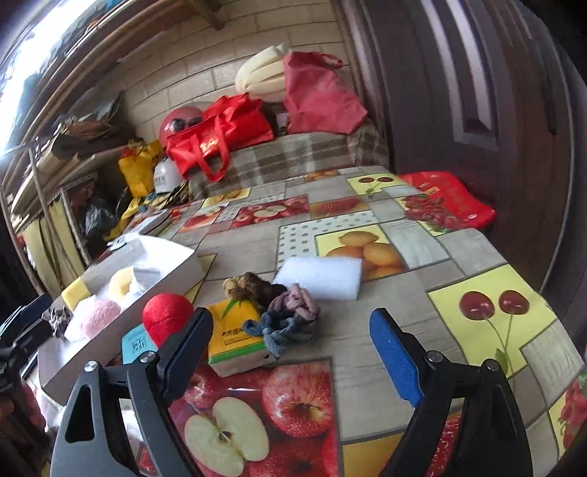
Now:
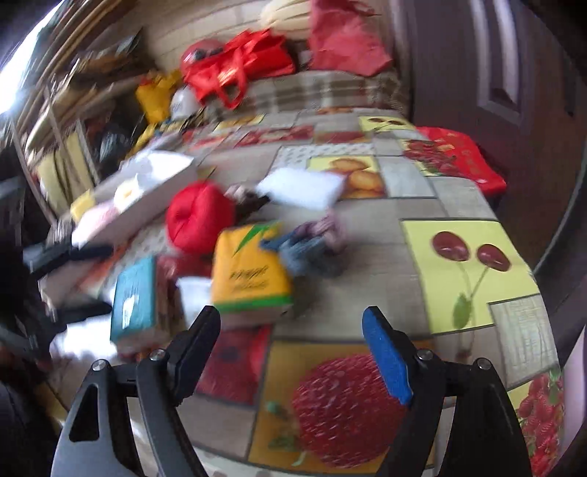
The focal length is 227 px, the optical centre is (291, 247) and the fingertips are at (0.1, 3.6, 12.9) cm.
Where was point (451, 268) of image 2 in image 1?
[482, 327]
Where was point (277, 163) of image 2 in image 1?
[283, 247]
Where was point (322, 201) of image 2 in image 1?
[349, 292]
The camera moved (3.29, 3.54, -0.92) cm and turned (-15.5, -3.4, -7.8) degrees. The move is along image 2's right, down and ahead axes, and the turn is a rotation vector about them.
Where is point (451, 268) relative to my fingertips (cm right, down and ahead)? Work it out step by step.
Match in image 1: (482, 327)
Lens distortion: too large to triangulate
Estimated depth ≈ 14.2 cm
Right of the camera ≈ 12.2 cm
Down from the camera ≈ 1.5 cm
From the fingertips = (right, down, depth) - fingertips = (12.2, 1.5, 14.2) - (0.1, 3.6, 12.9) = (12.1, -2.1, 1.3) cm
Is that point where the fingertips would close? no
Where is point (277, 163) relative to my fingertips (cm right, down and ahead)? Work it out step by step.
Match in image 1: (283, 247)
Lens distortion: small
Corrected for the turn = (283, 247) rotated by (15.5, 3.4, 7.8) degrees = (301, 184)
Parallax in x = 301 - 277 = 24 px
Pixels from centre = 301 - 291 = 10 px
Depth = (focal length · move right - pixels from centre · move ahead) / parallax = (227 · 3.29 - 10 · (-0.92)) / 24 = (746.83 - (-9.2)) / 24 = 756.03 / 24 = 31.5 cm
Right of the camera ≈ -1.9 cm
Down from the camera ≈ -12.3 cm
From the fingertips = (right, down, depth) - fingertips = (-1.9, -12.3, 31.5) - (0.1, 3.6, 12.9) = (-2.0, -15.9, 18.6) cm
Is that point where the fingertips would close? no
